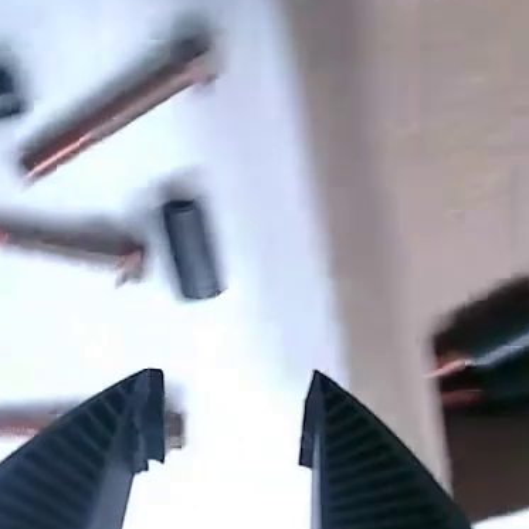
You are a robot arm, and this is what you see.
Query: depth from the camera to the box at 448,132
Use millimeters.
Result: Around 232 mm.
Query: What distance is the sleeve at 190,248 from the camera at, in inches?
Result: Around 8.5 in.
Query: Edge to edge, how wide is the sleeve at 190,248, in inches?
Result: Around 0.6 in.
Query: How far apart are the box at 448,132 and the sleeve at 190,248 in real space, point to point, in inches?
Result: Around 4.1 in.
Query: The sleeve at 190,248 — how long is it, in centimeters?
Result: Around 3.6 cm.
